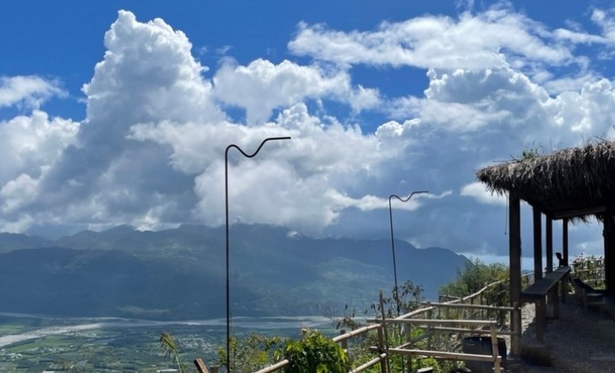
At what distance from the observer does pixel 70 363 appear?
17.0ft

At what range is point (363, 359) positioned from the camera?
765 centimetres

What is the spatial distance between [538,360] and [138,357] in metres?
8.57

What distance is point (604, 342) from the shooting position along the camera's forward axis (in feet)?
38.2

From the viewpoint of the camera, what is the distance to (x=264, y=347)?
22.9ft

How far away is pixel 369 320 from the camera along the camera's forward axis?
7886 mm

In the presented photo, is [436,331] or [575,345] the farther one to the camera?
[575,345]

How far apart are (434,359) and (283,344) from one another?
389cm

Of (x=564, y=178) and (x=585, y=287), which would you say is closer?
(x=564, y=178)

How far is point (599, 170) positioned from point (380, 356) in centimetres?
490

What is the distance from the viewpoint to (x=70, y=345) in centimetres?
659

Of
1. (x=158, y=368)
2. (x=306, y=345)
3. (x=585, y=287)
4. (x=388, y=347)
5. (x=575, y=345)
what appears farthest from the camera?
(x=585, y=287)

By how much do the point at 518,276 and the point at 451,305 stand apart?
230cm

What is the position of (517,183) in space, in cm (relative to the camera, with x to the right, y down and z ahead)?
(330, -4, 1049)

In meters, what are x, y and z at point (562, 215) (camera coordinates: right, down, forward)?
(6.30, 0.72, 16.51)

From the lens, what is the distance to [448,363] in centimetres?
877

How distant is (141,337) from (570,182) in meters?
25.3

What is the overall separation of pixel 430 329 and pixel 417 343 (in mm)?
500

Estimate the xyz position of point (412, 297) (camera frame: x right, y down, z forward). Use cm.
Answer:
(179, 190, 1129)

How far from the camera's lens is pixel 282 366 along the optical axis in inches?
201

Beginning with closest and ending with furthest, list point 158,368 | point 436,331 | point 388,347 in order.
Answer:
1. point 158,368
2. point 388,347
3. point 436,331

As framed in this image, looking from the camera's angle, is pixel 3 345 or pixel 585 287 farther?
pixel 3 345

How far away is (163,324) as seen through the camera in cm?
6437
